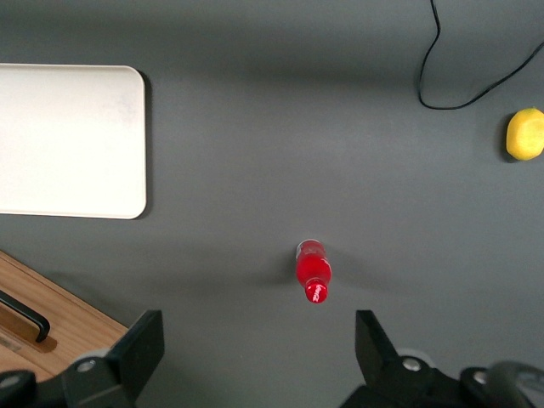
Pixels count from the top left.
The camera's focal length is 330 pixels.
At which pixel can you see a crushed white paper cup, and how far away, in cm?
Not in frame.

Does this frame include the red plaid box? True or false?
False.

Find the white tray. Give the pixel, then the depth in cm.
69,140, 59 cm

Find the black handle. Give the pixel, then the depth in cm.
42,322, 49 cm

